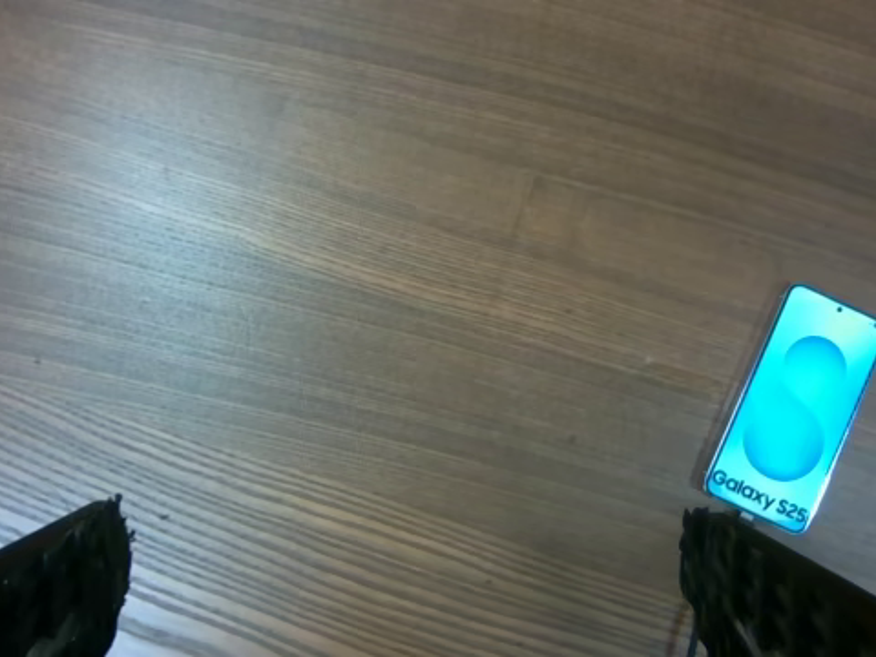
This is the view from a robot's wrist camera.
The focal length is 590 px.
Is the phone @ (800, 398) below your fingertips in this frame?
No.
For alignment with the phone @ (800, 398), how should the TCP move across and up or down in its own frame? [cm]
Move 24.3 cm right and 13.1 cm down.
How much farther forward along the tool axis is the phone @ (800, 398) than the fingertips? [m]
0.245 m along the approach axis.
